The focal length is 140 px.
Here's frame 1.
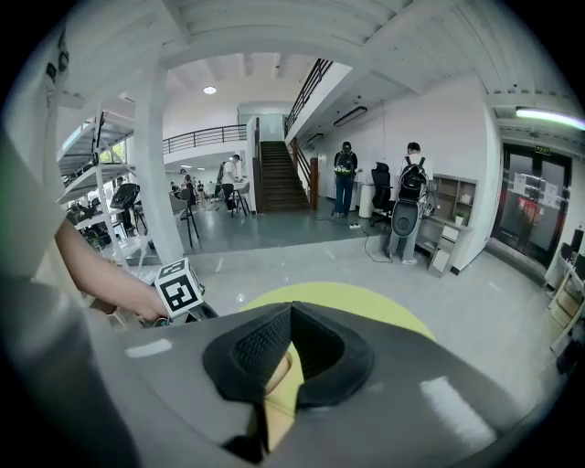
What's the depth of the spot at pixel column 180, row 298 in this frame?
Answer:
approx. 0.19 meters
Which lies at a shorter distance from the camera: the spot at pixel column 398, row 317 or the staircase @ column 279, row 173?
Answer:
the spot at pixel column 398, row 317
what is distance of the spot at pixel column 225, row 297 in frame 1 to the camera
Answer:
approx. 1.29 meters
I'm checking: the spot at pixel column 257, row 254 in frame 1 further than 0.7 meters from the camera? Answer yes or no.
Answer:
yes
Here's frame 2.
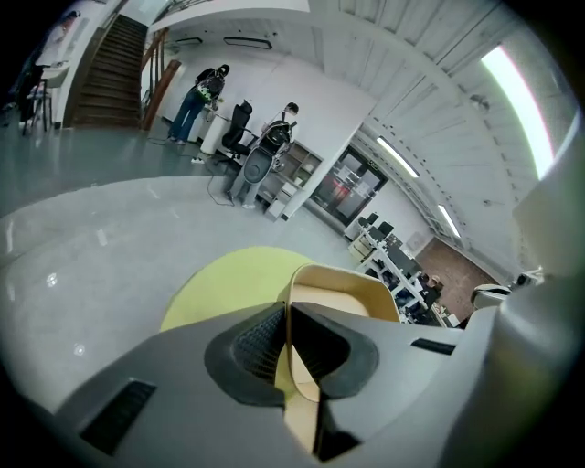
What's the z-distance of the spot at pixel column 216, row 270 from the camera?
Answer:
approx. 0.24 meters
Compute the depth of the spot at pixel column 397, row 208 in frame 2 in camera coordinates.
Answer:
approx. 4.01 meters
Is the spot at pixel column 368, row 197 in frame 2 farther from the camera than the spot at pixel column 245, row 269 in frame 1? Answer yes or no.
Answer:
yes
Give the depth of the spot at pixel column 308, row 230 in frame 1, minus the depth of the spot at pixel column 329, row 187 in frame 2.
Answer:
-2.40 meters
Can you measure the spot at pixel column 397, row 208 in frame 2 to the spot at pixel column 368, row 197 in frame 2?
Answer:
approx. 1.12 meters
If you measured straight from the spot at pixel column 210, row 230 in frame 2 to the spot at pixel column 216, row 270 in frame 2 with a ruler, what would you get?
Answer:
approx. 1.22 meters
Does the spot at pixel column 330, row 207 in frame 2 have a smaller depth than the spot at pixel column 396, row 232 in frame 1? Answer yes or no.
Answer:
no
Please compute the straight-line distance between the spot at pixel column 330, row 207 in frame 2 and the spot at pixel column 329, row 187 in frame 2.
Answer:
approx. 0.70 meters
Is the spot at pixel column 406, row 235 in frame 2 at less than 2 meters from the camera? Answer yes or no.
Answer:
no
